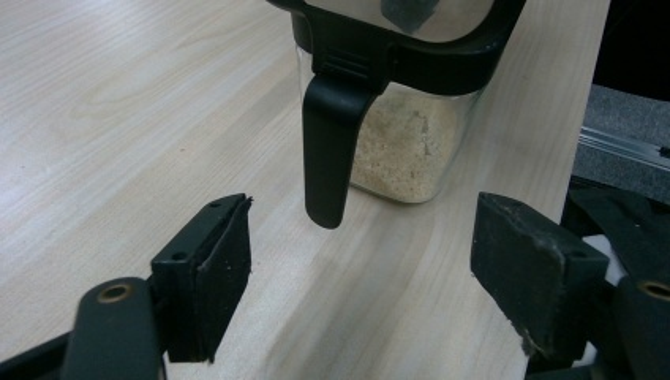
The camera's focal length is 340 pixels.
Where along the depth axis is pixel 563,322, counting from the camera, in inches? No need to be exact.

3 in

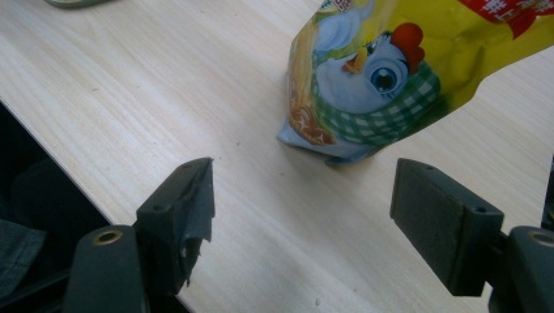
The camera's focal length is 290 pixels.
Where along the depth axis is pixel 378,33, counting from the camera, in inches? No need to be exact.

4 in

